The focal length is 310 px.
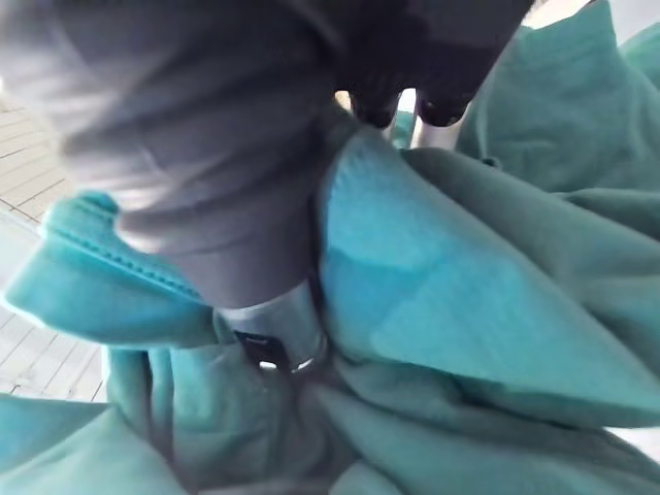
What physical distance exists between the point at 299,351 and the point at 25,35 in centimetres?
6.9

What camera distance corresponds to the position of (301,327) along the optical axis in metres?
0.071

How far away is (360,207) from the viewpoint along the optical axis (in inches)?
2.41

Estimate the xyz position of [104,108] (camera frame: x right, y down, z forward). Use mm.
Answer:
(-28, -20, 40)

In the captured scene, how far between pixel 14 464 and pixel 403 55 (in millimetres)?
123

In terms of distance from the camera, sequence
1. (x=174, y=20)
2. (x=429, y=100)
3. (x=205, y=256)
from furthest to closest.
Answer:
1. (x=429, y=100)
2. (x=205, y=256)
3. (x=174, y=20)

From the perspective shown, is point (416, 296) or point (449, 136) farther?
point (449, 136)

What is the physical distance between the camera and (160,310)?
66mm

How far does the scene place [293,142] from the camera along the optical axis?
0.177ft

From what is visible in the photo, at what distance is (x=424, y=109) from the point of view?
0.280ft

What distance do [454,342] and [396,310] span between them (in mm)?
13

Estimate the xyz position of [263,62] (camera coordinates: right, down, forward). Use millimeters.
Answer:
(-8, -27, 42)

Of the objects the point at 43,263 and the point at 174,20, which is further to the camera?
the point at 43,263

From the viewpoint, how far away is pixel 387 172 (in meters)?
0.062

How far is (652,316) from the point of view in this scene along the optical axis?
0.066 meters

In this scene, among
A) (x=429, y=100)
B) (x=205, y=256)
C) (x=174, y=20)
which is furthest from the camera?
(x=429, y=100)

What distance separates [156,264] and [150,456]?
41mm

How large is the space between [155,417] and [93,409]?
0.017 m

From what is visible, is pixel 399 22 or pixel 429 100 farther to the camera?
pixel 429 100

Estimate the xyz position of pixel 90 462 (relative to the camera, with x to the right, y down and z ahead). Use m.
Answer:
(-0.047, 0.041, 0.062)

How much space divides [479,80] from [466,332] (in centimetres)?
5.4

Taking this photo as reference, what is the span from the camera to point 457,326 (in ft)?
0.199

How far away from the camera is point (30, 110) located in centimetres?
4.1
